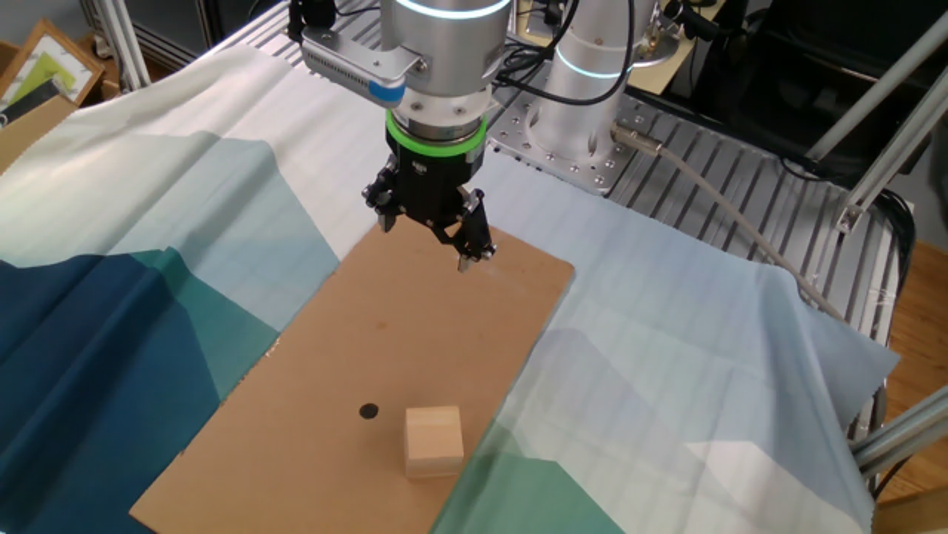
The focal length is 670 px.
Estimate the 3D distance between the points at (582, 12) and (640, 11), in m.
0.08
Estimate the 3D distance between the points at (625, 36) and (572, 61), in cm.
8.9
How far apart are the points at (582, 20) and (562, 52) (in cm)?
7.5
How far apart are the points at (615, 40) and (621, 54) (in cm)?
2.8
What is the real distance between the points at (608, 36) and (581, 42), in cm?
4.2
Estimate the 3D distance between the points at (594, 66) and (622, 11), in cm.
9.4
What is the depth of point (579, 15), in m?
0.97
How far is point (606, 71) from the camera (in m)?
1.01
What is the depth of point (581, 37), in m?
0.98
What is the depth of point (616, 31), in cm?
95.8
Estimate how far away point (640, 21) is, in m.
0.96
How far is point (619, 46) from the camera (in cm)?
97.9
